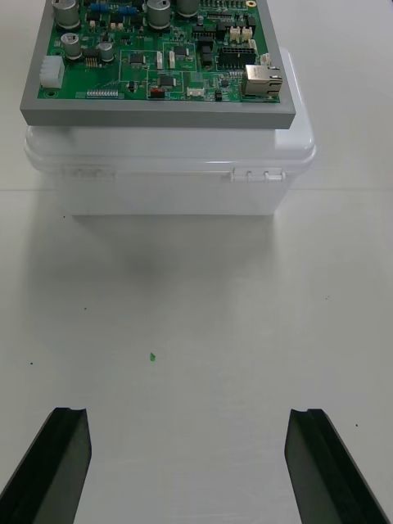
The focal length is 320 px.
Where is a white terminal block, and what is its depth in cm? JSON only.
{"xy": [160, 64], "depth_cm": 24.0}
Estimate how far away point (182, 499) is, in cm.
26.2
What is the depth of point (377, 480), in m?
0.27
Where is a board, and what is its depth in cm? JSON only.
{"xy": [188, 75], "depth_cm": 23.9}
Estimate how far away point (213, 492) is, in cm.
26.5
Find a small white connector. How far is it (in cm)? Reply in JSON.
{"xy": [52, 71], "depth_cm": 21.9}
